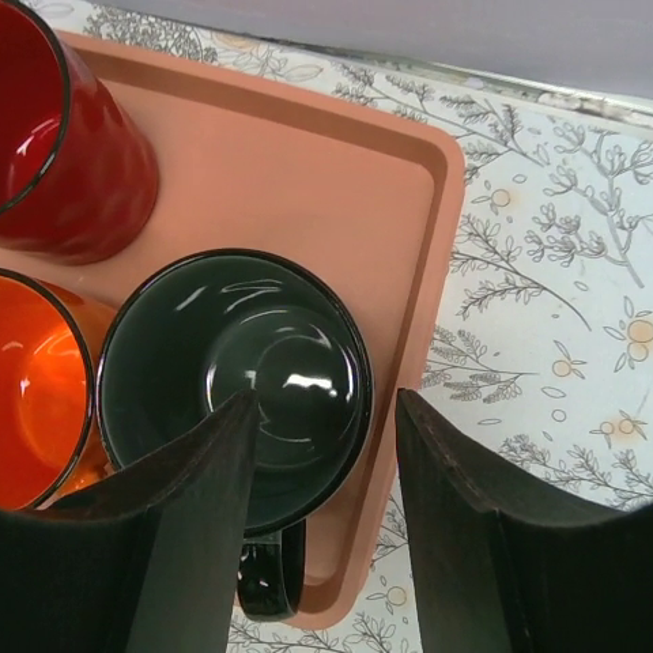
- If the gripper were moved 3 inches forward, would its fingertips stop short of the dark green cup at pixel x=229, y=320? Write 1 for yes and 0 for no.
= 0
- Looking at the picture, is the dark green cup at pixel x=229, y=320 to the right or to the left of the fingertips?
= left
